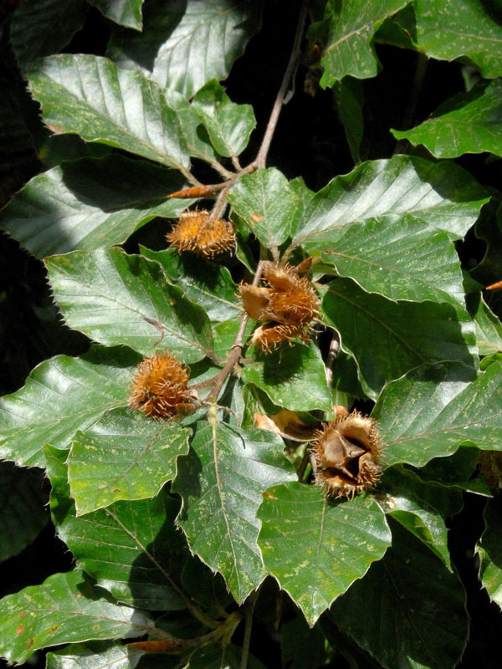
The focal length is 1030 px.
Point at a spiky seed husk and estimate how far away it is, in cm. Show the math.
Position in the image: (347, 455)
Endpoints: (339, 496), (356, 411)
Apparent span = √((356 − 339)² + (496 − 411)²) = 87 px
Actual span ≈ 2.4 cm
Depth = focal length × actual span / apparent span = 1030 × 2.4 / 87 = 28.4 cm
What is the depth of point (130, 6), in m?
0.374
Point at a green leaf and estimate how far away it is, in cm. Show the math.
Position in the image: (396, 197)
Endpoints: (309, 207), (484, 189)
Apparent span = √((484 − 309)² + (207 − 189)²) = 176 px
Actual span ≈ 5.7 cm
Depth = focal length × actual span / apparent span = 1030 × 5.7 / 176 = 33.4 cm
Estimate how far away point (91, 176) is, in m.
0.368
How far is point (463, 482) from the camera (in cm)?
29.9
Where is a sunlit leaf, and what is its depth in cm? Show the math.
Position in the image: (228, 498)
Endpoints: (232, 428), (233, 595)
Apparent span = √((233 − 232)² + (595 − 428)²) = 167 px
Actual span ≈ 4.8 cm
Depth = focal length × actual span / apparent span = 1030 × 4.8 / 167 = 29.6 cm
